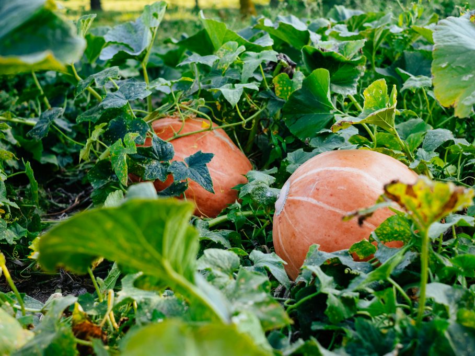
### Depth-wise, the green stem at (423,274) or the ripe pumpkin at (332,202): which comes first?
green stem

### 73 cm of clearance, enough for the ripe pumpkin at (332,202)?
yes

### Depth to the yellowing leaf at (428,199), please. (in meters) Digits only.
1.172

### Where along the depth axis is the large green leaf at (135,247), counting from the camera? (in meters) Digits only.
1.097

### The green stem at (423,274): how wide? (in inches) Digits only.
0.4

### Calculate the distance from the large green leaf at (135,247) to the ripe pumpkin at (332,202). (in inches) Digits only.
29.2

